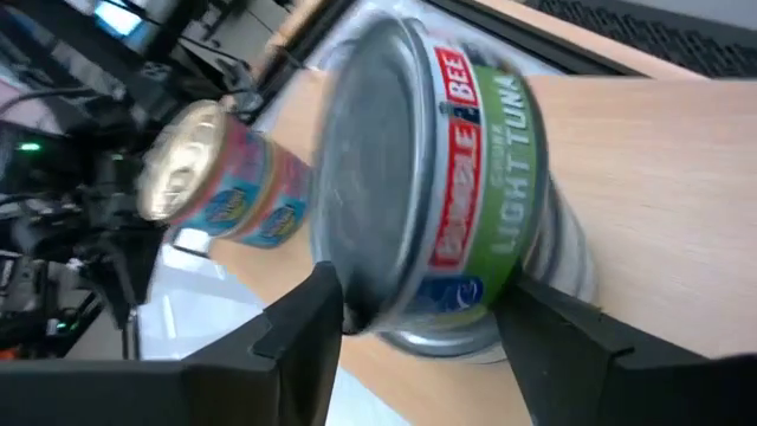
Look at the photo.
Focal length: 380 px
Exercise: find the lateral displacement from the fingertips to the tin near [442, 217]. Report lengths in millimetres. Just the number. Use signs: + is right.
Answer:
+3
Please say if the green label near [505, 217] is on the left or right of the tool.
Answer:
right
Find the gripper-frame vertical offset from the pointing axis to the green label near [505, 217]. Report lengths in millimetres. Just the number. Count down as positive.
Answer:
-24
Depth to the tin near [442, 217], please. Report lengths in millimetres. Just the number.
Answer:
83
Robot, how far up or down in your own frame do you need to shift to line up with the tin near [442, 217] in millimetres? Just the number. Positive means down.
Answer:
-26
